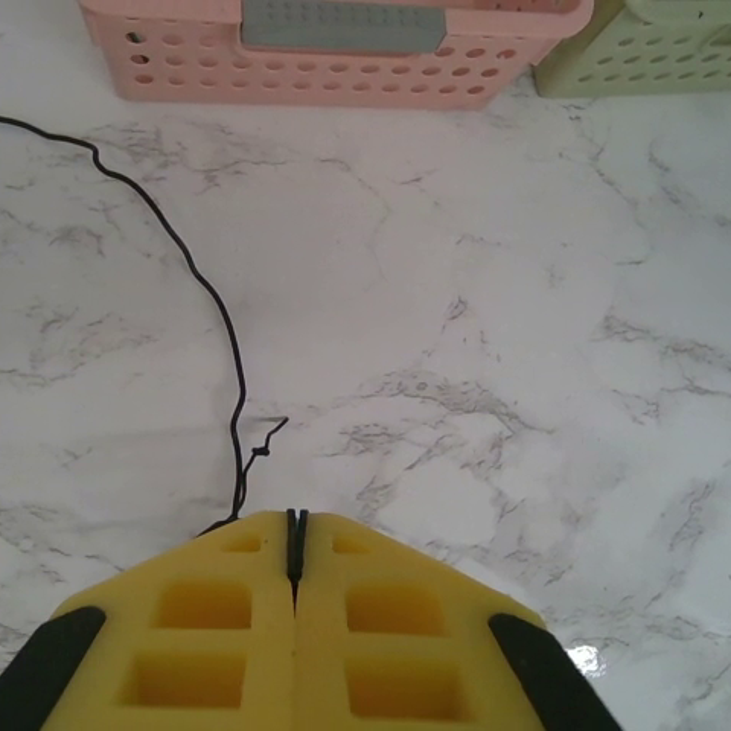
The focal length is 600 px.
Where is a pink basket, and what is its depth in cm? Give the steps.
Position in the image: (169, 49)
Opposite edges: (105, 54), (544, 54)
Size in pixels = 544 - 105 = 439 px
True size: about 19.3 cm
Distance from the camera = focal length * true size / size in pixels = 600 * 19.3 / 439 = 26.4 cm
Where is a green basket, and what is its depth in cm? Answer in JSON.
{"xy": [640, 46], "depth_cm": 27.6}
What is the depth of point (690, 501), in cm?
30.5
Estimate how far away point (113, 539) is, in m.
0.264
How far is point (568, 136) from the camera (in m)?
0.324
